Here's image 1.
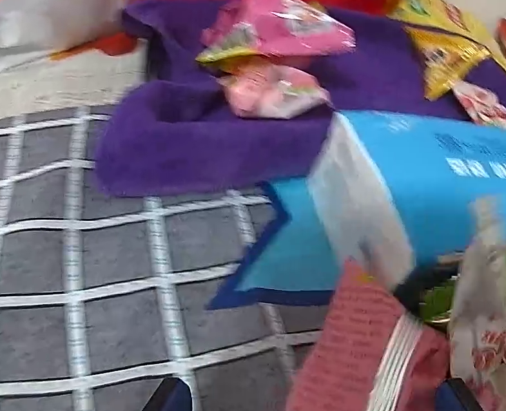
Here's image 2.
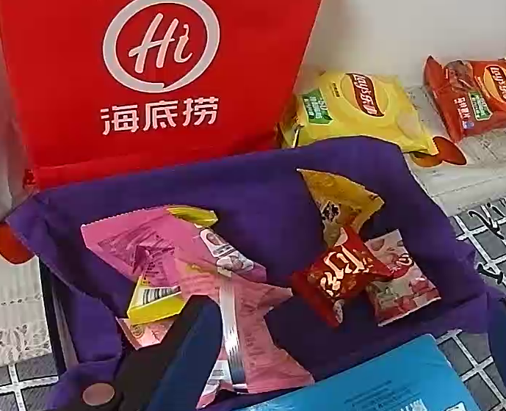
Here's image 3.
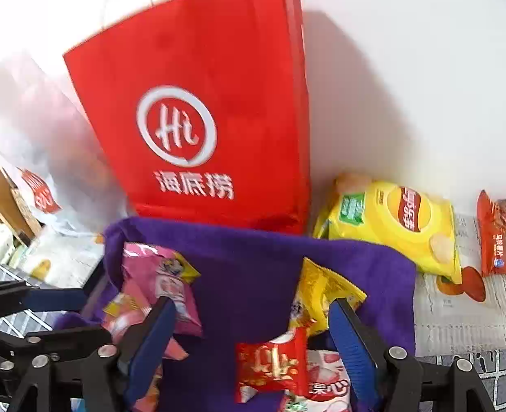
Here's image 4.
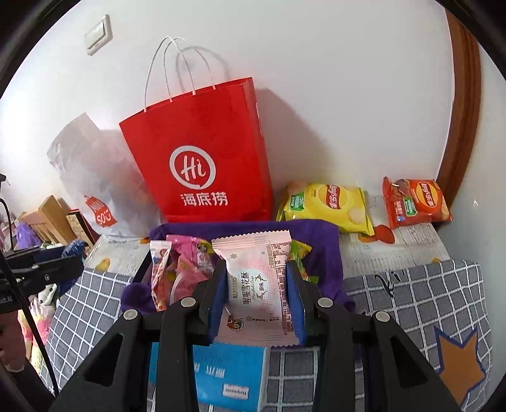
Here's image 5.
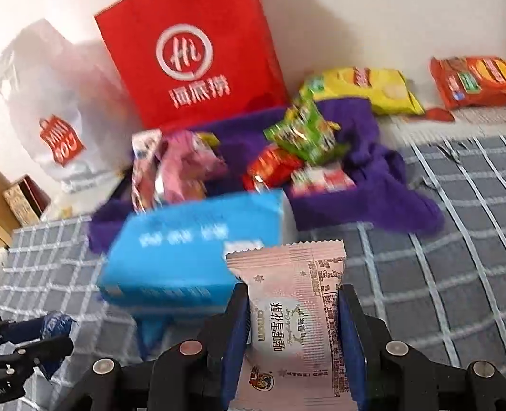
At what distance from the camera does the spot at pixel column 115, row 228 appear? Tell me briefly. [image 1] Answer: About 185 millimetres from the camera.
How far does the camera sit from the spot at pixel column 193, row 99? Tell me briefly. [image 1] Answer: Around 235 millimetres.
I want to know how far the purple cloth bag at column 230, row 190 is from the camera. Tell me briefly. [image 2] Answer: Maybe 408 millimetres.
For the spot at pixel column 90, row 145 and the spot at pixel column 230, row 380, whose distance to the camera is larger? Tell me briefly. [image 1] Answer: The spot at pixel column 90, row 145 lies farther out.
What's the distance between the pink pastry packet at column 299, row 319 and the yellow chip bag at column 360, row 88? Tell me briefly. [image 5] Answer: Around 384 millimetres.
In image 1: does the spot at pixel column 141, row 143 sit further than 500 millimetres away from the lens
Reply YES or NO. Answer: NO
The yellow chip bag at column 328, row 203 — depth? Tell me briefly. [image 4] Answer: Roughly 357 millimetres from the viewpoint.
